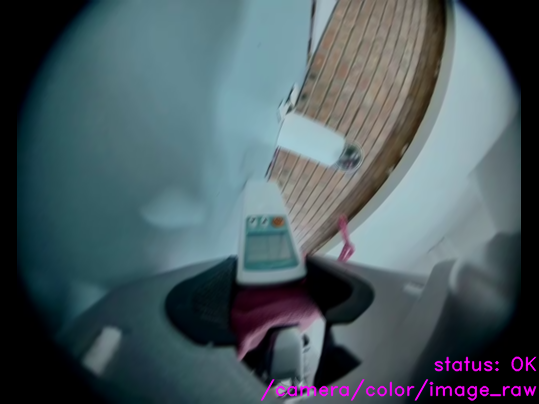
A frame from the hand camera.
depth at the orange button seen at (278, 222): 0.114 m.
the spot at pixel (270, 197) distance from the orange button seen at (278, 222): 0.034 m.
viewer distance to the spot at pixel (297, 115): 0.347 m.
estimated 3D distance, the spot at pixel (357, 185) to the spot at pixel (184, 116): 0.856 m.
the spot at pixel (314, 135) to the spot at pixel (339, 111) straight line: 0.330 m.
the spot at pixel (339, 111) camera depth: 0.476 m.
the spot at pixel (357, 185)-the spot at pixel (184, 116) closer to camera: The spot at pixel (184, 116).
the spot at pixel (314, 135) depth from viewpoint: 0.354 m.
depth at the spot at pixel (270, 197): 0.137 m.
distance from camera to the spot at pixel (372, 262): 0.854 m.
